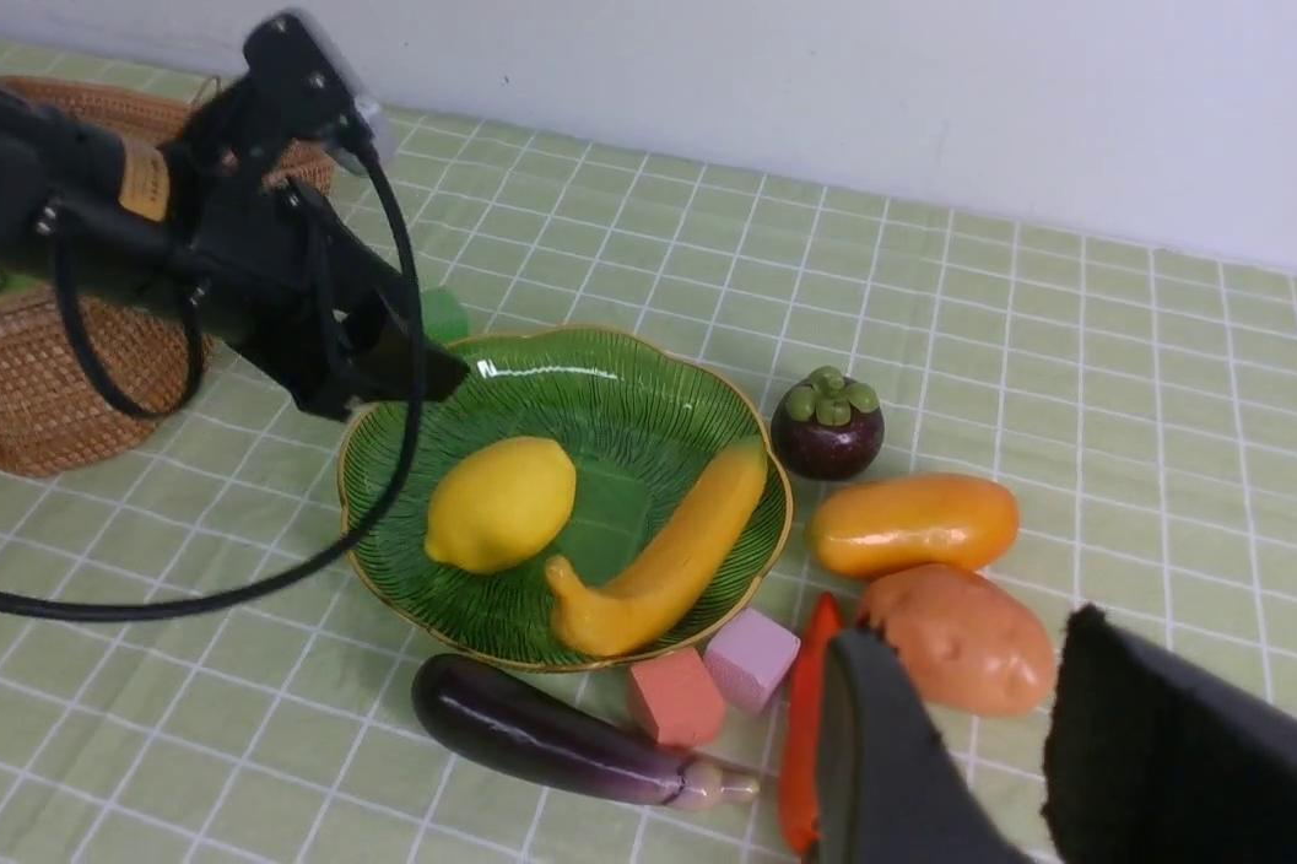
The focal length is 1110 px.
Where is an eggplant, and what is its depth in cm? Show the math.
Location: (497, 721)
Opposite edges: (413, 685), (710, 808)
Size in pixels = √((710 - 413)² + (808 - 685)²) = 321 px
Real size ≈ 14.8 cm
Depth = focal length · real size / size in pixels = 1110 · 14.8 / 321 = 51.2 cm
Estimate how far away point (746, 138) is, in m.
0.87
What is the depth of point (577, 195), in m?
0.86
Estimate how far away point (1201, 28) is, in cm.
70.9
